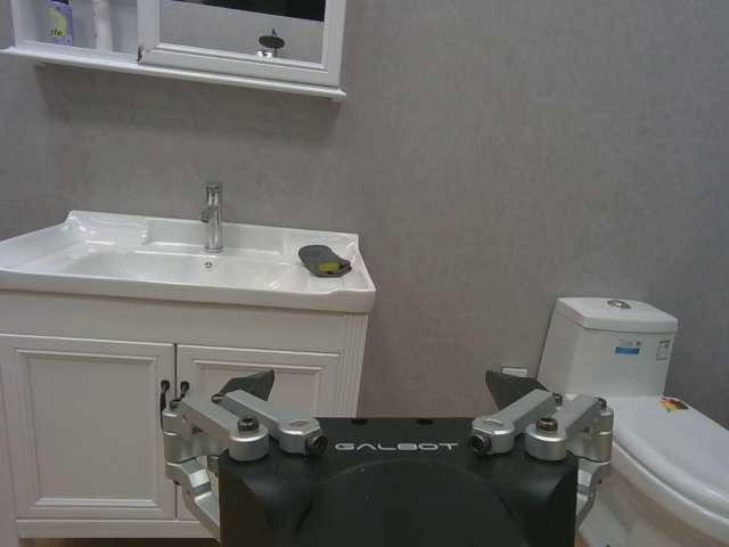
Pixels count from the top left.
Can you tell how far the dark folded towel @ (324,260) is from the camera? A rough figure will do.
111 centimeters.

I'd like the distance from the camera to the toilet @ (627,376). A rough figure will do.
Maybe 135 centimeters.

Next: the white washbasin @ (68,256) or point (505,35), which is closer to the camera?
Should be the white washbasin @ (68,256).

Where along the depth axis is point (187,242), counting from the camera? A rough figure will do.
126 centimeters or so.

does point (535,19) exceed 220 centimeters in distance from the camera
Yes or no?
No.

